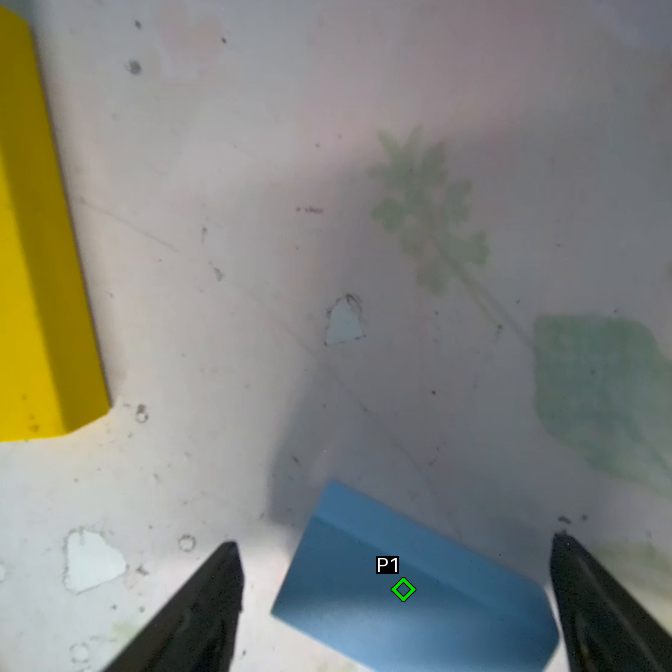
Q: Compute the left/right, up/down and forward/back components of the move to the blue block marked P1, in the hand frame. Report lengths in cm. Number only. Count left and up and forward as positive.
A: -0.4, -0.3, -0.6
